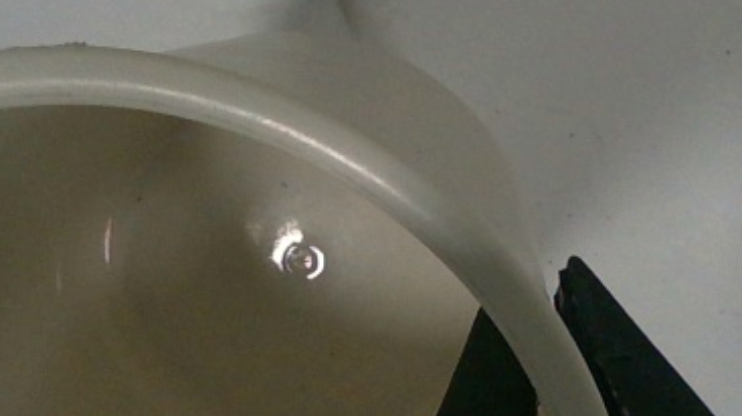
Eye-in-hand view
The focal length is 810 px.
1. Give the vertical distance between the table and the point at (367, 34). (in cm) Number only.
0.0
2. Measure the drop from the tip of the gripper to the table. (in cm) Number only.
8.6
